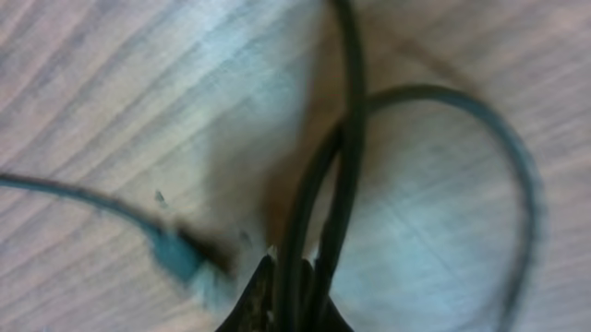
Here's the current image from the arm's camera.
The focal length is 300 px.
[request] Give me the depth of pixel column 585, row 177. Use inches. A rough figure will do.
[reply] around 3 in
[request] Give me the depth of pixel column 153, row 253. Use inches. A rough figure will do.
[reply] around 4 in
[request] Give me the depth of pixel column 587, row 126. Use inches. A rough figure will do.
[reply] around 3 in
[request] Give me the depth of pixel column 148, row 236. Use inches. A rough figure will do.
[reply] around 4 in
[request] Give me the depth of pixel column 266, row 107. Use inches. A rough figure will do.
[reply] around 3 in
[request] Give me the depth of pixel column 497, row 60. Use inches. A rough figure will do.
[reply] around 3 in
